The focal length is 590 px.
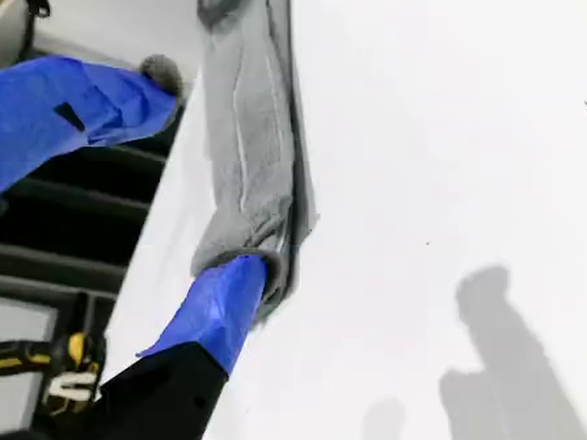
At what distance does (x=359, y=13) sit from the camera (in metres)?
0.270

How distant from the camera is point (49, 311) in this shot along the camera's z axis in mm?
1900

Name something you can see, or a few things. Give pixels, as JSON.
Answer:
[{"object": "strip", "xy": [249, 110]}]

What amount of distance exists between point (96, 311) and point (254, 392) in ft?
5.554

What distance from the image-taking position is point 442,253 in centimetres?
17.4

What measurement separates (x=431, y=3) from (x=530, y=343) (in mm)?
131

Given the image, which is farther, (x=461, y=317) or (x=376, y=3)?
(x=376, y=3)

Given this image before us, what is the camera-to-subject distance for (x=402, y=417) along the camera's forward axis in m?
0.173

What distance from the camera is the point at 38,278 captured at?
2017 mm

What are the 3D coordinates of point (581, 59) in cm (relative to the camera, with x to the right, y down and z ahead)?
(7.0, -3.9, 14.2)

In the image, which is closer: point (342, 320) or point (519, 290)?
point (519, 290)

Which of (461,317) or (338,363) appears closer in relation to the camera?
(461,317)

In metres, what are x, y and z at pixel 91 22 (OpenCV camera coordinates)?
(-0.499, -0.487, 1.461)

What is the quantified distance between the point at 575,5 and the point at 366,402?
0.427 feet

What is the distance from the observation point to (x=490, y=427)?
142 millimetres

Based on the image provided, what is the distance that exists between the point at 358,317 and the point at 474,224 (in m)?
0.062

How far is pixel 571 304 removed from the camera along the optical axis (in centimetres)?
12.9

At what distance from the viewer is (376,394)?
18.7cm
